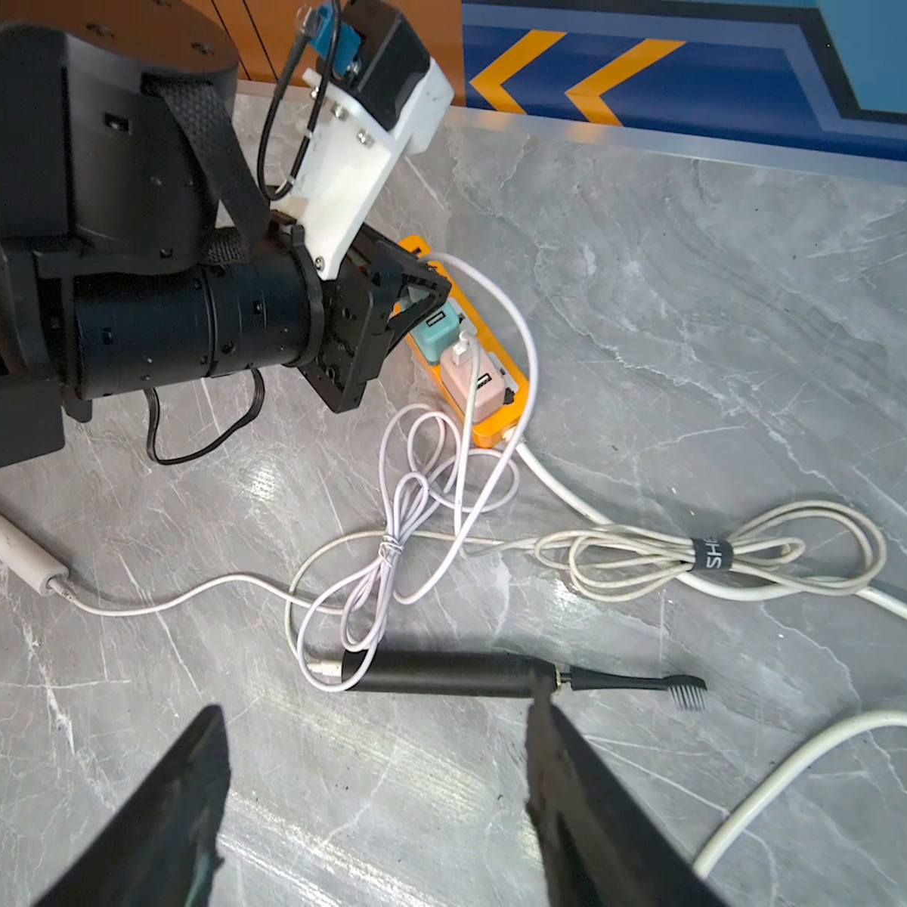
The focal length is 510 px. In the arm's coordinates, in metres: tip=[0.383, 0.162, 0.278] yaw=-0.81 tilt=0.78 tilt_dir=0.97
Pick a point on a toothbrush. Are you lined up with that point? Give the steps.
Toothbrush: at (442, 674)
Where the gripper would land if it went straight down: (462, 643)
Offset right in the image ≈ -0.013 m
Offset up in the image ≈ -0.017 m
Image right, in the arm's axes = (cos(yaw), sin(yaw)) = (cos(-0.81), sin(-0.81)) = (0.689, -0.724)
Image up, in the arm's axes = (-sin(yaw), cos(yaw)) = (0.724, 0.689)
Move = offset right × image right + offset up × image up = -0.013 × (0.689, -0.724) + (-0.017) × (0.724, 0.689) = (-0.021, -0.002) m
New position = tip + move = (0.383, 0.162) + (-0.021, -0.002) = (0.362, 0.160) m
Length of the move = √((-0.021)² + (-0.002)²) = 0.021 m
Lined up (within 0.02 m)? 0.021 ≥ 0.02, so no
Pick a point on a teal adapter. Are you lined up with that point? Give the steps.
Teal adapter: at (431, 330)
Where the gripper would land if it went straight down: (462, 643)
Offset right in the image ≈ -0.009 m
Offset up in the image ≈ 0.178 m
Image right, in the arm's axes = (cos(yaw), sin(yaw)) = (cos(-0.81), sin(-0.81)) = (0.689, -0.724)
Image up, in the arm's axes = (-sin(yaw), cos(yaw)) = (0.724, 0.689)
Move = offset right × image right + offset up × image up = -0.009 × (0.689, -0.724) + 0.178 × (0.724, 0.689) = (0.123, 0.129) m
New position = tip + move = (0.383, 0.162) + (0.123, 0.129) = (0.506, 0.291) m
Length of the move = √(0.123² + 0.129²) = 0.178 m
Lined up (within 0.02 m)? 0.178 ≥ 0.02, so no
